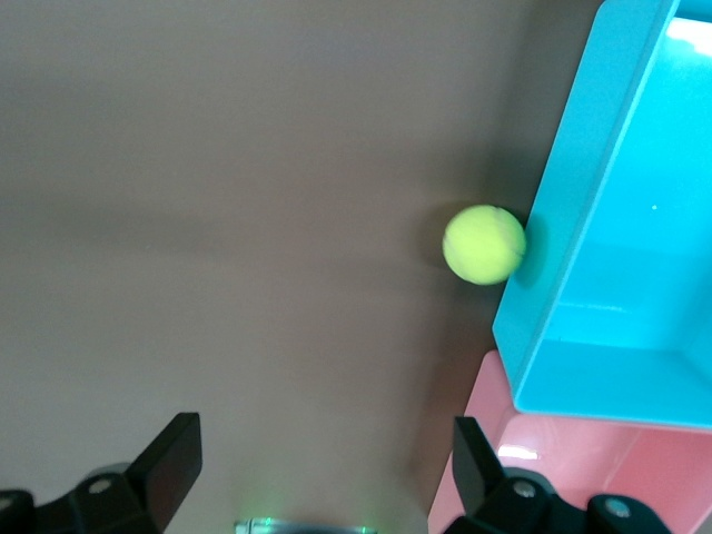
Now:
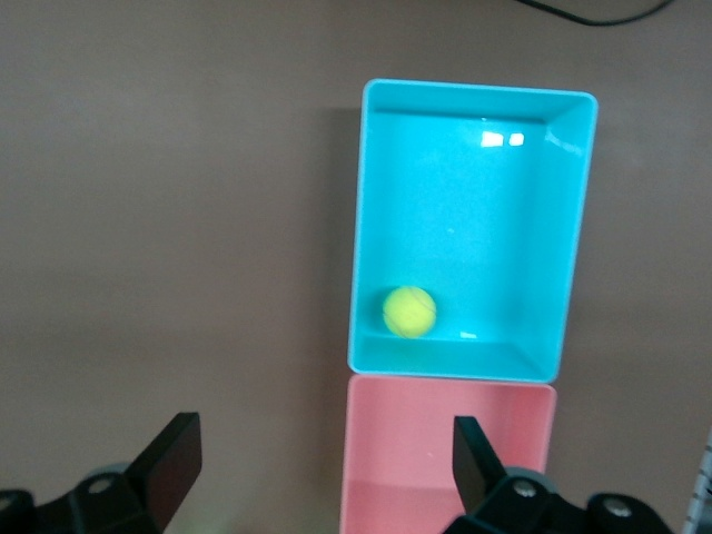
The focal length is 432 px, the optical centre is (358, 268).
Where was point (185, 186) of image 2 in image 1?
[272, 110]
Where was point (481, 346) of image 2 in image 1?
[648, 355]
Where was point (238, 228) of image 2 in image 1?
[351, 182]
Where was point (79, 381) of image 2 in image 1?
[113, 366]
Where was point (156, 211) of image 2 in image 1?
[223, 148]
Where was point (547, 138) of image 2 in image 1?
out of view
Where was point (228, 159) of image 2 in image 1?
[347, 70]
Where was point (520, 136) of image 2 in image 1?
out of view
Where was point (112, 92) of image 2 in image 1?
out of view
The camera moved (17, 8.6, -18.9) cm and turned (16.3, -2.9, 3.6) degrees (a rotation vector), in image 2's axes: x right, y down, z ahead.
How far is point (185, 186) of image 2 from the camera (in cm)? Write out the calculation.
Same point in image 1: (272, 110)
Lens distortion: small
With the camera's turn undone = (272, 110) rotated by (-16.3, 2.9, -3.6) degrees = (294, 245)
Parallax in x = 294 − 185 = 109 px
Pixels from centre = 294 − 358 = -64 px
Depth = (focal length × move right − pixels from centre × move ahead) ÷ parallax = (432 × 17 − (-64) × (-18.9)) ÷ 109 = (7344 − 1209.6) ÷ 109 = 6134.4 ÷ 109 = 56.3 cm
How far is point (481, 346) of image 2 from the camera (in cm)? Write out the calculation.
Same point in image 1: (648, 355)
Lens distortion: small
With the camera's turn undone = (648, 355) rotated by (-16.3, 2.9, -3.6) degrees = (723, 478)
Parallax in x = 723 − 481 = 242 px
Pixels from centre = 723 − 358 = 365 px
Depth = (focal length × move right − pixels from centre × move ahead) ÷ parallax = (432 × 17 − 365 × (-18.9)) ÷ 242 = (7344 − (-6898.5)) ÷ 242 = 14242.5 ÷ 242 = 58.9 cm
